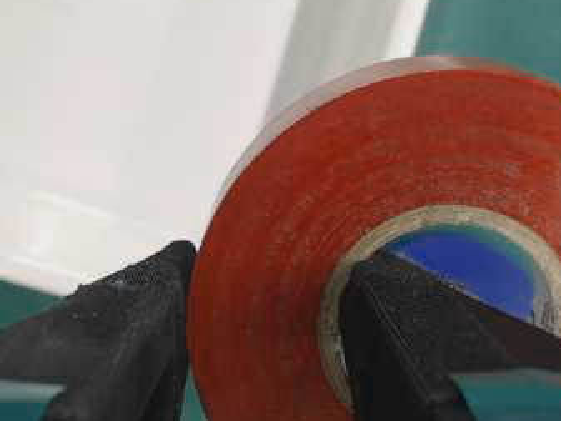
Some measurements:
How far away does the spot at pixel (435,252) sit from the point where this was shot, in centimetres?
14.6 cm
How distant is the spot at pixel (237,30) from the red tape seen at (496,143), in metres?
0.254 m
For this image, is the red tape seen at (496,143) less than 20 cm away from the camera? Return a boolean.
true
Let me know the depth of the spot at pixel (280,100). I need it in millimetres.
388 mm
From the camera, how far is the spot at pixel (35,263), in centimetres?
35.6 cm
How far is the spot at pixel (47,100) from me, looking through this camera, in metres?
0.385 m
